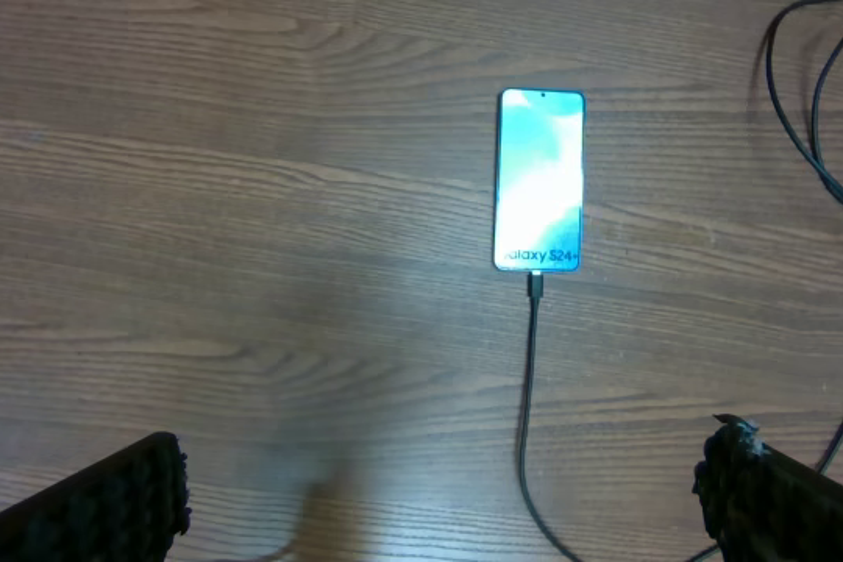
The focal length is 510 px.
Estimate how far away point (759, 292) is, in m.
0.462
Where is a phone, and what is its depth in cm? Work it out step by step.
Pixel: (540, 122)
Endpoints: (536, 270), (543, 90)
Size in pixels = √((543 - 536)² + (270 - 90)²) = 180 px
Actual size ≈ 15.6 cm
Distance = focal length × actual size / size in pixels = 510 × 15.6 / 180 = 44.2 cm
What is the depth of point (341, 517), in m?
0.437
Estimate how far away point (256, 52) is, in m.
0.432
